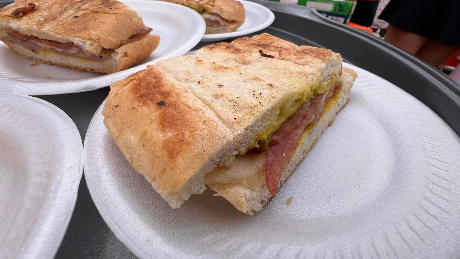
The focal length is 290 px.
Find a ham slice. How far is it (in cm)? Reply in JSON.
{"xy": [292, 136], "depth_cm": 16.8}
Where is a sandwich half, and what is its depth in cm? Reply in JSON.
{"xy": [227, 116], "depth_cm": 14.3}
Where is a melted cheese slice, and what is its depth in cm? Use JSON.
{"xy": [240, 171], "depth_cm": 14.7}
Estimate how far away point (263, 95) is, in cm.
15.4
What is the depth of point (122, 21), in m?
0.250
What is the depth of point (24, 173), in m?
0.124
